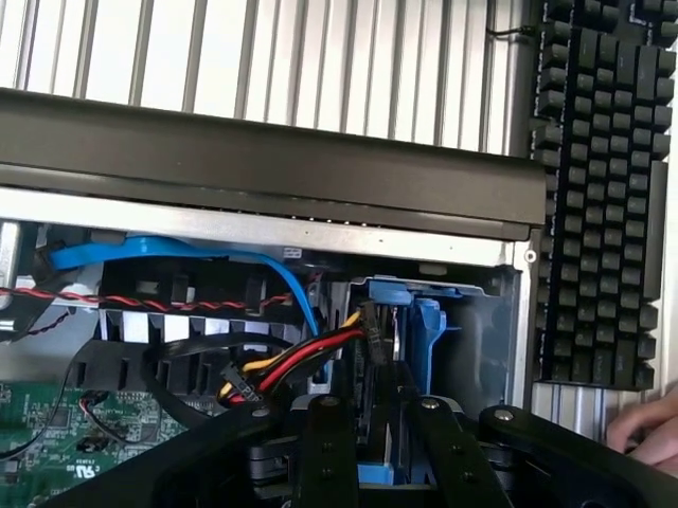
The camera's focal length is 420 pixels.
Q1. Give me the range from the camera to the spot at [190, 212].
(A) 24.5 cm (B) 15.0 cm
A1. B

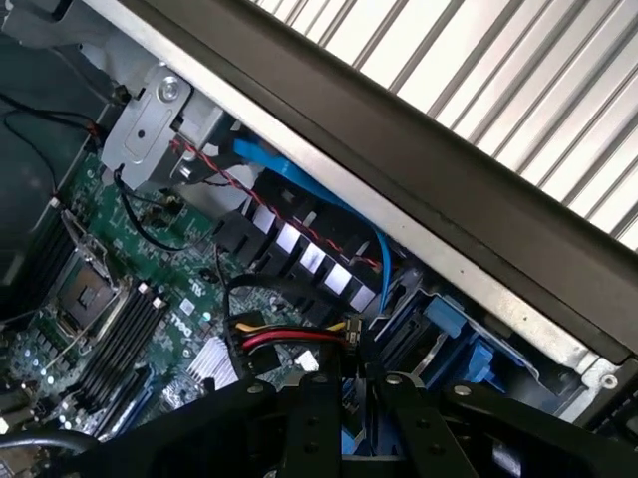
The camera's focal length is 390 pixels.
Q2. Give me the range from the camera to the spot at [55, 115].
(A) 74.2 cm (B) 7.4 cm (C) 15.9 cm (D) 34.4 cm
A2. D

